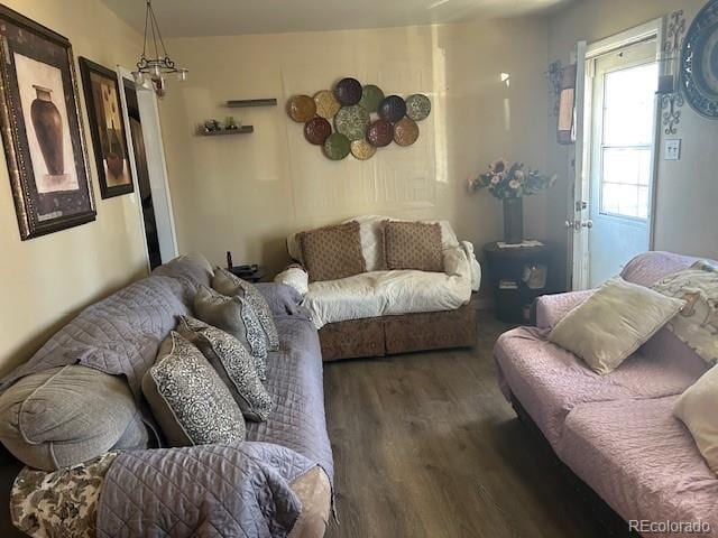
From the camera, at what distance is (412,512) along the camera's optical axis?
215 cm

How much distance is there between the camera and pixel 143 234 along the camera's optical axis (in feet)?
11.6

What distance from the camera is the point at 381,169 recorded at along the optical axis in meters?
4.46

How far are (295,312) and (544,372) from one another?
1.65m

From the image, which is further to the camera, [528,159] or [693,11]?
[528,159]

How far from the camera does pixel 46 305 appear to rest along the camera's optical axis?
6.97 ft

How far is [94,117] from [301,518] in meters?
2.39

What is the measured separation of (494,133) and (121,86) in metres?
2.91

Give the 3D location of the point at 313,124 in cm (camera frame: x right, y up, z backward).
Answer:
(-37, 118, -431)

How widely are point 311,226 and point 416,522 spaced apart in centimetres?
284

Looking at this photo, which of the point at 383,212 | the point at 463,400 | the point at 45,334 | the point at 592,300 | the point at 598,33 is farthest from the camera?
the point at 383,212

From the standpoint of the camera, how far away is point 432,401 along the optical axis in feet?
10.1

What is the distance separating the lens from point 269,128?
4309mm

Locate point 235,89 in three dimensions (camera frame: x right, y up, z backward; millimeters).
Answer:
(-996, 1447, -4230)

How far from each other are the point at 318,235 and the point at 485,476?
7.64 feet

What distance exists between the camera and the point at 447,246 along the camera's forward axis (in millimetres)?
4223

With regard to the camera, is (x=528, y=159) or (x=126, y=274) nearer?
(x=126, y=274)

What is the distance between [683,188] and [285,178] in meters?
2.85

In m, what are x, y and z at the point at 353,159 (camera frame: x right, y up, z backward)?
(-0.04, 0.92, -4.41)

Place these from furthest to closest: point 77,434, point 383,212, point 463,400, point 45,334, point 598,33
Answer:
point 383,212, point 598,33, point 463,400, point 45,334, point 77,434

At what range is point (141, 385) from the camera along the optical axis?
162 cm

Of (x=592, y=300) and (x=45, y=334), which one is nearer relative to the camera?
(x=45, y=334)

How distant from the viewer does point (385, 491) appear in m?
2.29
